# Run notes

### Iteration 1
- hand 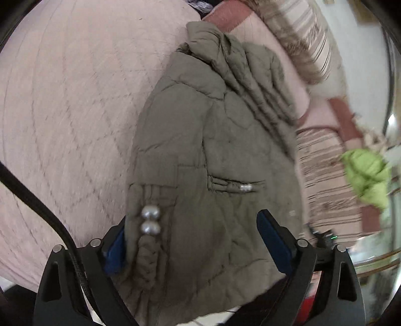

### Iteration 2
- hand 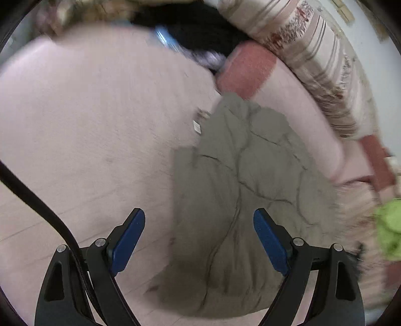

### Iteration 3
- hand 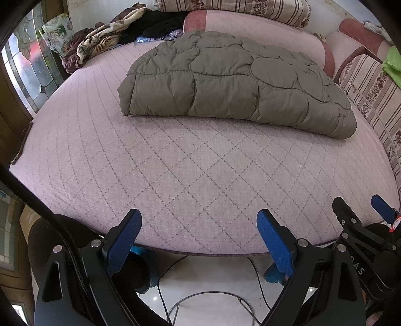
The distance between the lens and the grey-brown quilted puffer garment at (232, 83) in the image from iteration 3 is 20cm.
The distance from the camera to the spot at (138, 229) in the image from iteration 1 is 9cm.
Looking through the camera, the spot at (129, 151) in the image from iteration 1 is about 13cm away.
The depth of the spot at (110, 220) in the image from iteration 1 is 11cm.
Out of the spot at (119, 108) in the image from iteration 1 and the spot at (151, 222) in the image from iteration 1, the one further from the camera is the spot at (119, 108) in the image from iteration 1.
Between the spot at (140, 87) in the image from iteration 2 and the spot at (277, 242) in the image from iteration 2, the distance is 28cm.
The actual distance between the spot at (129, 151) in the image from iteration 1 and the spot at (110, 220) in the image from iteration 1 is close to 6cm.
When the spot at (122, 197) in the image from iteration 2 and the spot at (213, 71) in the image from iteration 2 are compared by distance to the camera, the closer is the spot at (122, 197) in the image from iteration 2.
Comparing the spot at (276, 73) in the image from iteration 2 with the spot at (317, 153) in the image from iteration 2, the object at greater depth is the spot at (317, 153) in the image from iteration 2.
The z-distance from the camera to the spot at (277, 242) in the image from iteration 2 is 7cm.
